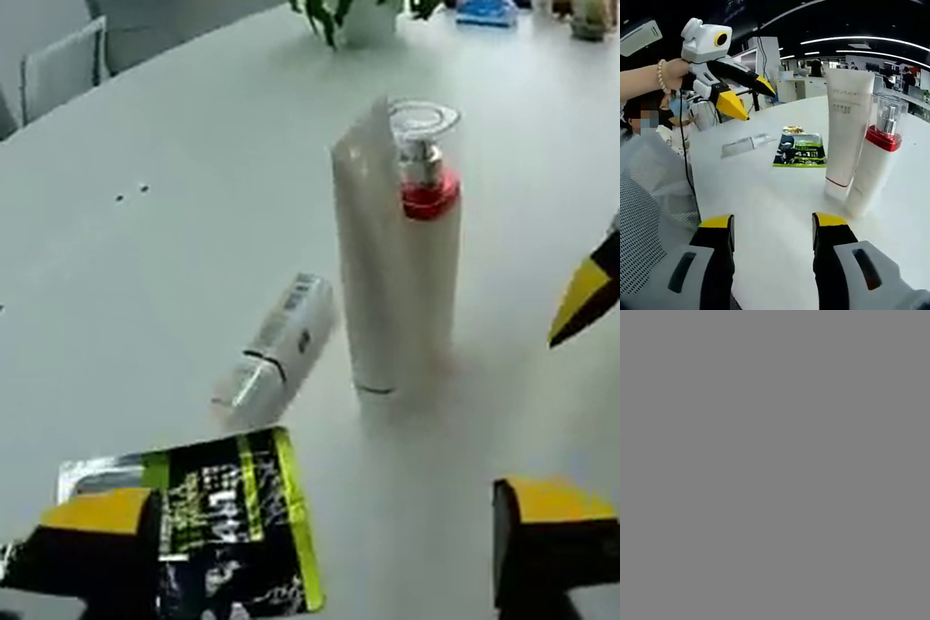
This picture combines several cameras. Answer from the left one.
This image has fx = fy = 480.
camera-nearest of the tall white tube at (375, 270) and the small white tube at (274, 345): The tall white tube.
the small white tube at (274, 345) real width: 4.7 cm.
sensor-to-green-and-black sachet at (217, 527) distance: 24.2 cm.
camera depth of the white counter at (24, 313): 42.0 cm.
